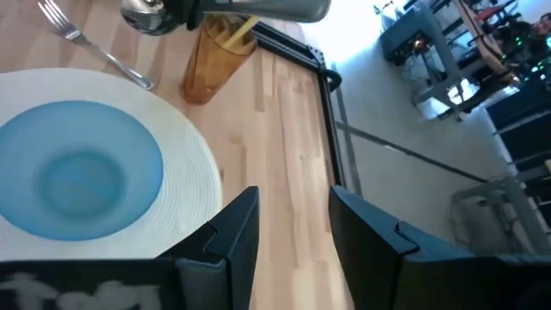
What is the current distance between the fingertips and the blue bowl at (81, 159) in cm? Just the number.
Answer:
38.5
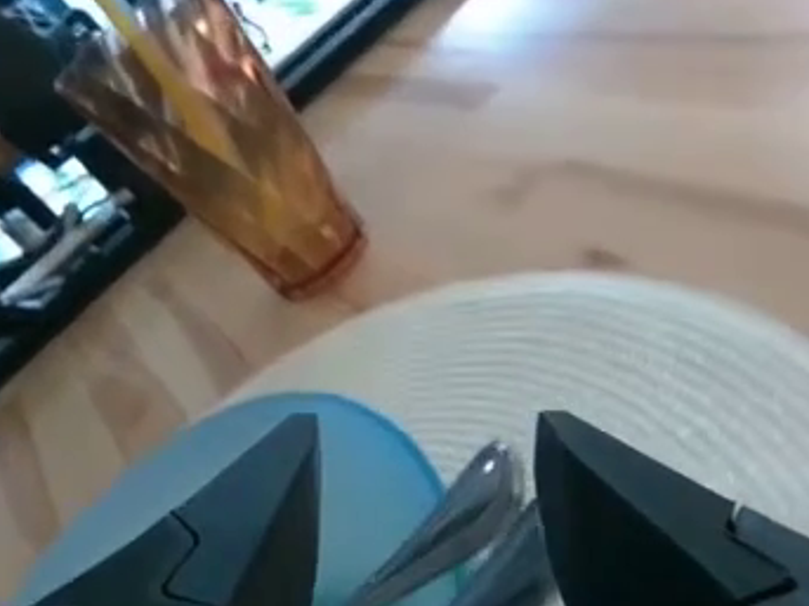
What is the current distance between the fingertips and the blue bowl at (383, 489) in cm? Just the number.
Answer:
11.5
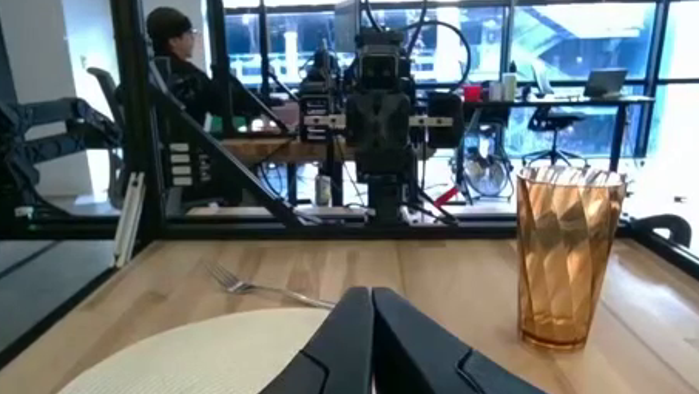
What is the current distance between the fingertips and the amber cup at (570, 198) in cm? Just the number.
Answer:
35.8
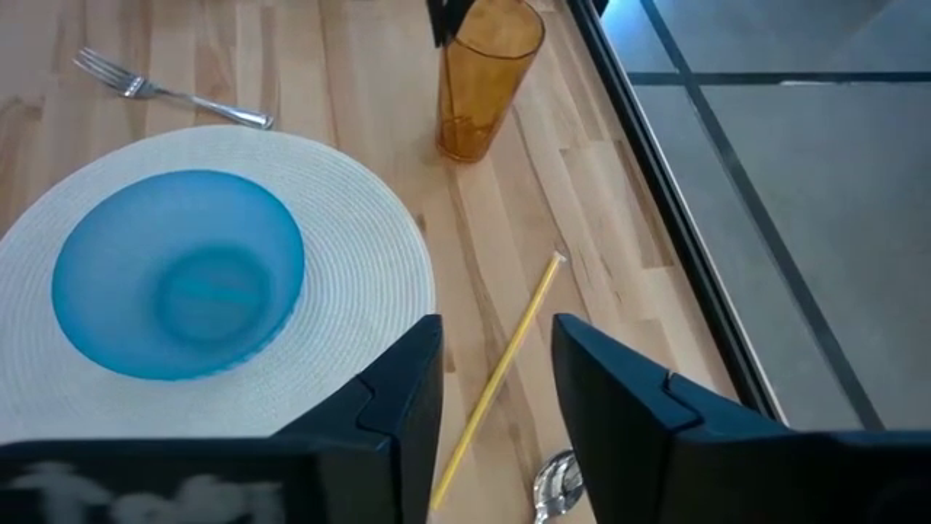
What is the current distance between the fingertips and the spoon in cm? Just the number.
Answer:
34.3
